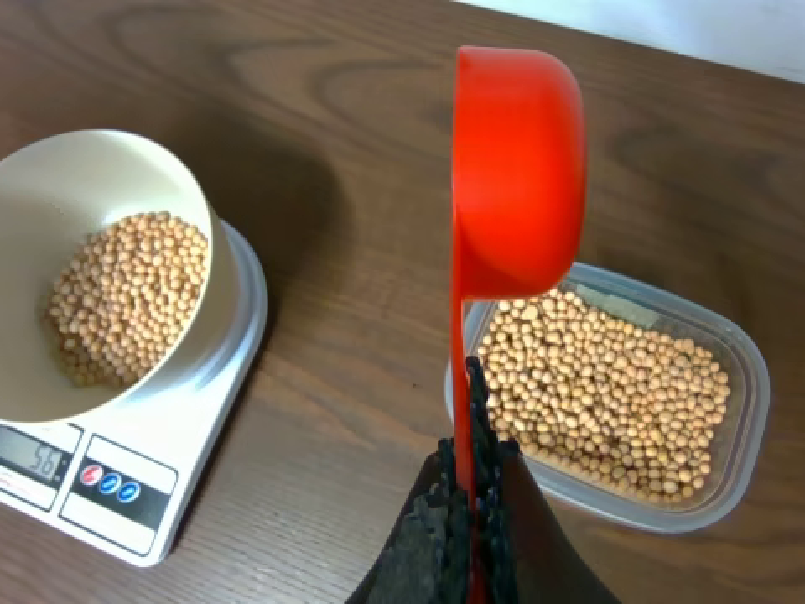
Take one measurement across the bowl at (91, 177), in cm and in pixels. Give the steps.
True size: about 15.9 cm
Edges: (31, 144), (107, 407)
Size in pixels = sqrt((107 - 31)^2 + (407 - 144)^2) = 274 px
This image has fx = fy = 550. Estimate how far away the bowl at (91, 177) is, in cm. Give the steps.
Distance from the camera = focal length * true size / size in pixels = 550 * 15.9 / 274 = 31.9 cm
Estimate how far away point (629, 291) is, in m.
0.299
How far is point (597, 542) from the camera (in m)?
0.327
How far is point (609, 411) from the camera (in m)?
0.308
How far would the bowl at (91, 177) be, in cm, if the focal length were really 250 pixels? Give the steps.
Distance from the camera = focal length * true size / size in pixels = 250 * 15.9 / 274 = 14.5 cm
